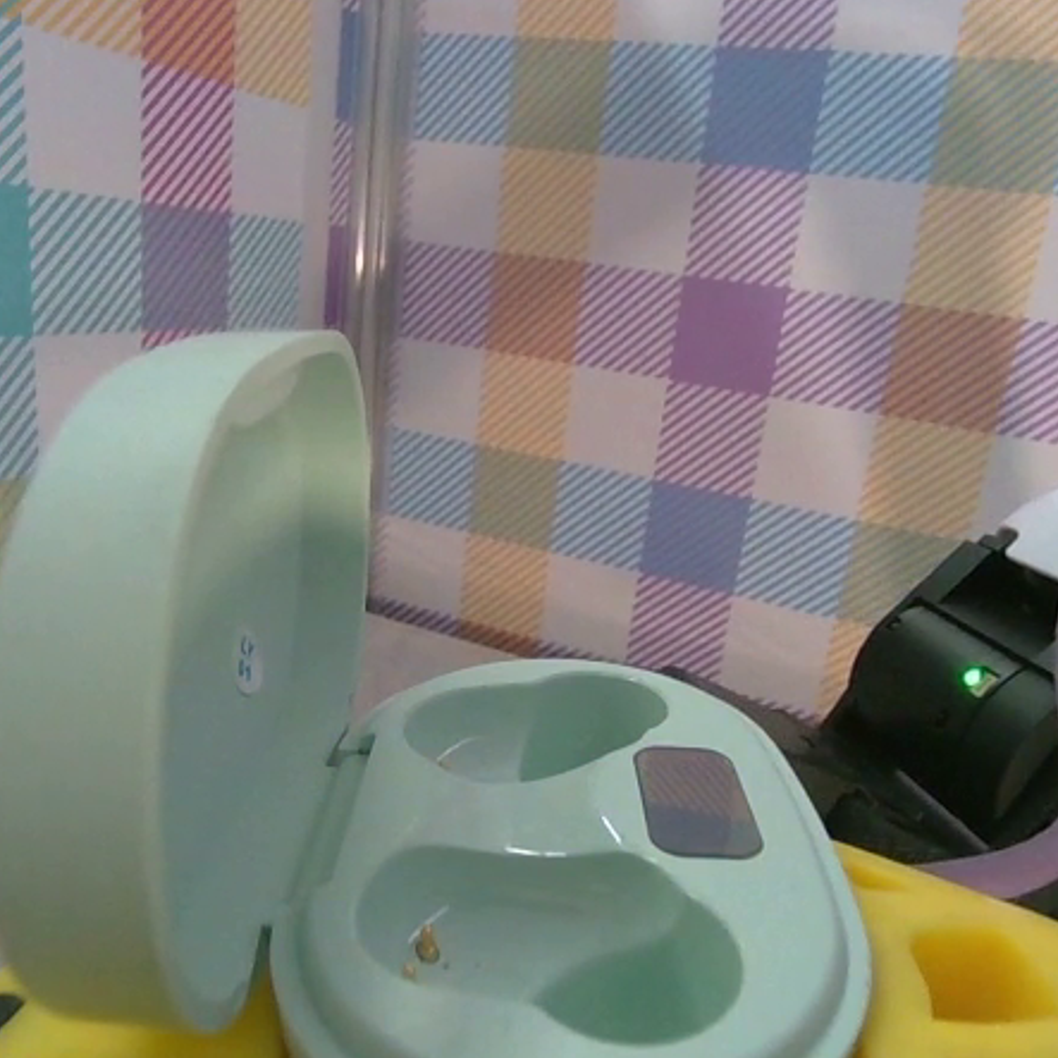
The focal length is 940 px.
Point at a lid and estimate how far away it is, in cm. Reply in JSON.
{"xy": [175, 507], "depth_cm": 5.0}
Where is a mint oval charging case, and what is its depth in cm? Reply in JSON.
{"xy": [545, 884], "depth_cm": 6.7}
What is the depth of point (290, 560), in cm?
8.9
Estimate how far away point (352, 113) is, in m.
0.820
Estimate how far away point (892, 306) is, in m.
0.731
